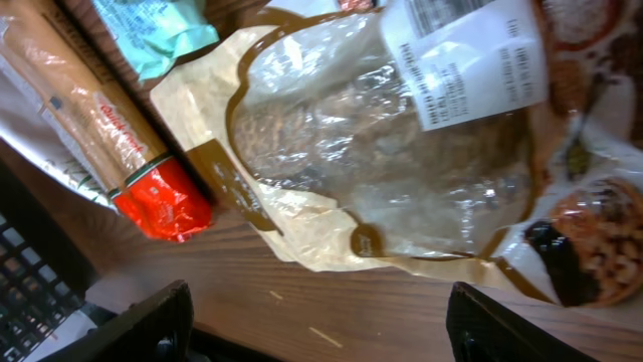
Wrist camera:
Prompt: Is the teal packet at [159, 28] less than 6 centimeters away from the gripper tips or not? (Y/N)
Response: N

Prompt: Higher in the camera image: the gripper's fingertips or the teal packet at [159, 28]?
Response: the teal packet at [159, 28]

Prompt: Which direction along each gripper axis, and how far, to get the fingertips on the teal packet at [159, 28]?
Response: left by 7.4 centimeters; up by 7.2 centimeters; forward by 9.2 centimeters

